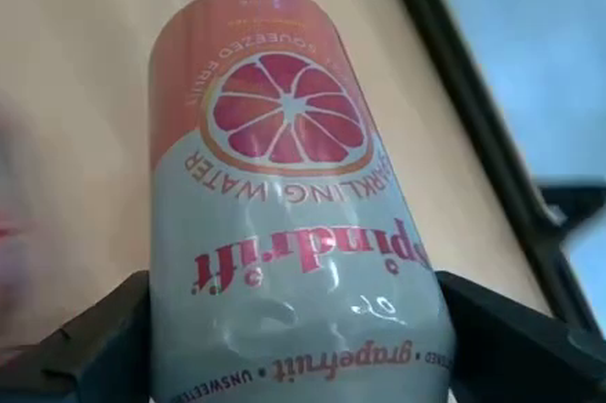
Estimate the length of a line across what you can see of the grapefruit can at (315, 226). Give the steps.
True size ≈ 5.6 cm
Edge pixels: (153, 228), (415, 226)
Apparent size = √((415 − 153)² + (228 − 226)²) = 262 px
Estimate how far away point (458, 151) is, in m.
0.378
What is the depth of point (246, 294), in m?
0.077
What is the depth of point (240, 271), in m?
0.080
